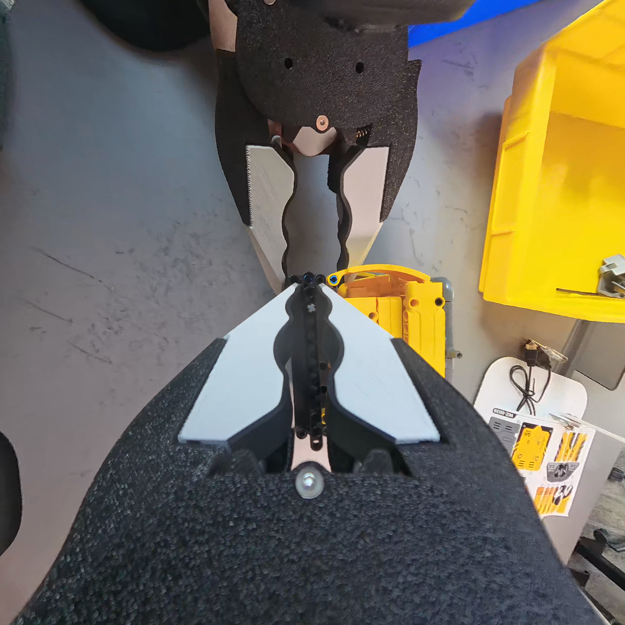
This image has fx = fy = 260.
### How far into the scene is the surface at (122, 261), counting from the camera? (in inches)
around 8.0 inches

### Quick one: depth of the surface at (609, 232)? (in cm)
around 30.6 centimetres

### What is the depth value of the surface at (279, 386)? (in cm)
around 7.6 centimetres

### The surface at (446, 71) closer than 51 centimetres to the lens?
yes

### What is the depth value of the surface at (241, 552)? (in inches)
around 1.7 inches

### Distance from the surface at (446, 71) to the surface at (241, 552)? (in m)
around 0.362 metres

